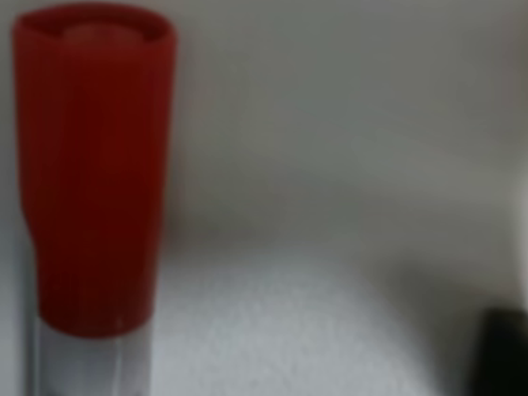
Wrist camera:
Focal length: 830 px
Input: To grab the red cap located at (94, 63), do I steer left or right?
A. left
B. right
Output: A. left
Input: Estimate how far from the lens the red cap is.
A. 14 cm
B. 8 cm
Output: B. 8 cm
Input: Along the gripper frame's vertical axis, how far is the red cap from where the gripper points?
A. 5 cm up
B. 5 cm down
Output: A. 5 cm up
